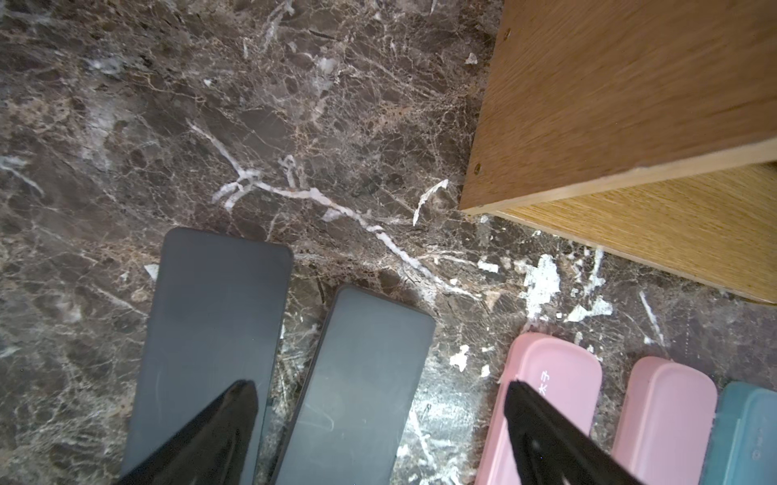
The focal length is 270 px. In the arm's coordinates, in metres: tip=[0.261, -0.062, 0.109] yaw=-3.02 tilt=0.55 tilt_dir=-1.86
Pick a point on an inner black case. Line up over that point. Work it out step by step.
Inner black case: at (361, 370)
Spot straight below the gripper: (352, 334)
Error right in the picture ≈ 0.006 m
Error up in the picture ≈ -0.021 m
Picture right, in the arm's axes = (cos(yaw), sin(yaw)) = (cos(-3.02), sin(-3.02)) = (-0.993, -0.121)
Picture up, in the arm's axes = (-sin(yaw), cos(yaw)) = (0.121, -0.993)
Move = error right × picture right + error up × picture up = 0.006 × (-0.993, -0.121) + (-0.021) × (0.121, -0.993) = (-0.008, 0.020) m
Target = tip + move = (0.261, -0.062) + (-0.008, 0.020) = (0.253, -0.042) m
Distance to move = √((-0.008)² + 0.020²) = 0.022 m
Lined up to begin with (within 0.02 m)? 0.022 ≥ 0.02, so no
